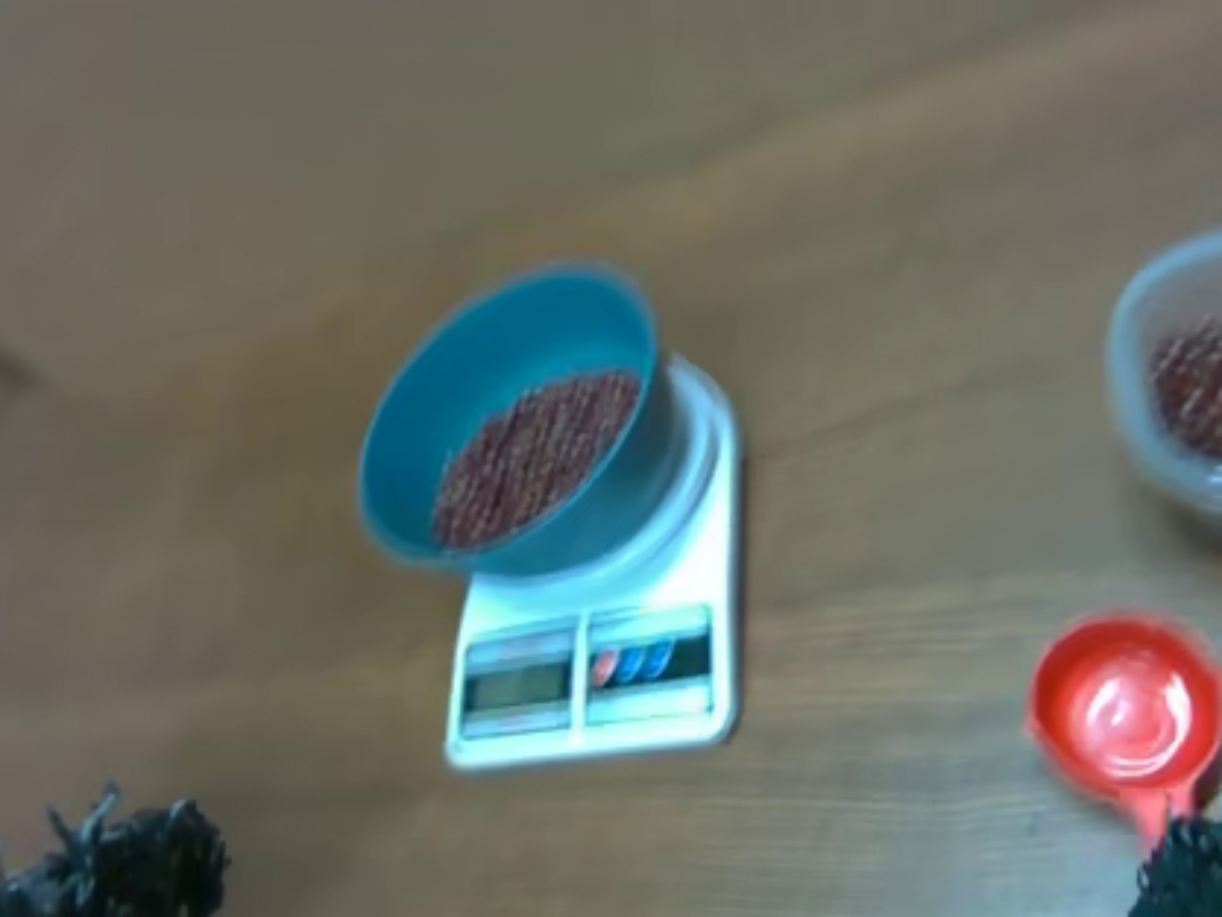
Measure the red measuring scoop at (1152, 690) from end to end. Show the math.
Physical span ≈ 6.6 cm
Edge pixels: (1076, 783), (1197, 636)
Span in pixels = sqrt((1197 - 1076)^2 + (783 - 636)^2) = 190 px
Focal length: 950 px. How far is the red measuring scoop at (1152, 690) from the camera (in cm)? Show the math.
Depth = focal length * physical span / span in pixels = 950 * 6.6 / 190 = 33.0 cm
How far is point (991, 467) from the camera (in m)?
0.438
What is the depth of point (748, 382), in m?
0.535
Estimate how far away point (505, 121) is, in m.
0.673
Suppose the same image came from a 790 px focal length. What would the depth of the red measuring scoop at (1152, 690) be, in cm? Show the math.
Depth = focal length * physical span / span in pixels = 790 * 6.6 / 190 = 27.4 cm
